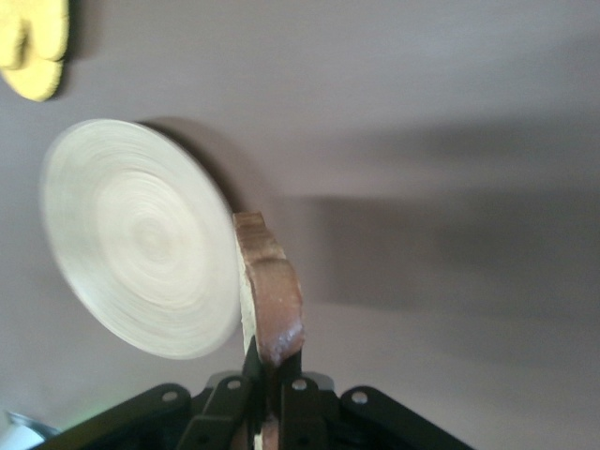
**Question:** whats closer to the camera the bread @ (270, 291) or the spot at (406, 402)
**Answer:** the bread @ (270, 291)

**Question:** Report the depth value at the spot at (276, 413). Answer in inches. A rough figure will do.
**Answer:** 5 in

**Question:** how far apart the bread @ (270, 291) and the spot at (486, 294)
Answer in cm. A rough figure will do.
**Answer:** 27 cm

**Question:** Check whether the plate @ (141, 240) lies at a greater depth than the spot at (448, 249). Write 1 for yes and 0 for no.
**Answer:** 1

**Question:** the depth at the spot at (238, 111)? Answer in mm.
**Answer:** 366 mm

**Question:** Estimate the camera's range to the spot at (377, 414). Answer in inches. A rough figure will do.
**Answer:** 4 in

